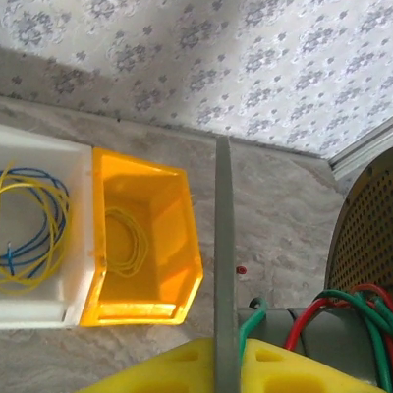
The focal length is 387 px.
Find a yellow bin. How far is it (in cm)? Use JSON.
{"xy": [164, 281], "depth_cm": 47.1}
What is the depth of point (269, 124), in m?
0.726
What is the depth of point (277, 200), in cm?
71.2
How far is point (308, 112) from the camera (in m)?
0.723
